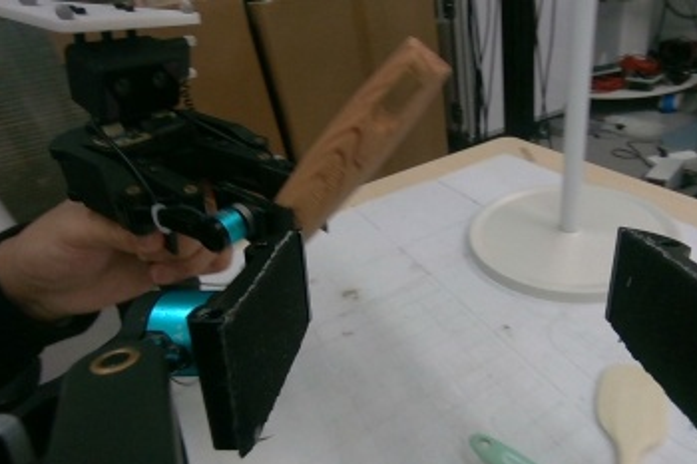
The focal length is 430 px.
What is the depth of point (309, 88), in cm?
170.6
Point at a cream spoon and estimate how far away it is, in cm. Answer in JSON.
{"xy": [632, 409], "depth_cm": 27.9}
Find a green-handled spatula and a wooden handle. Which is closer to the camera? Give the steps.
Green-handled spatula: at (508, 459), depth ≈ 24.5 cm
Wooden handle: at (365, 124), depth ≈ 15.3 cm
Depths: 15.3 < 24.5
Closer to the camera: wooden handle
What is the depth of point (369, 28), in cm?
173.9
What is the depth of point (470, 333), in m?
0.358
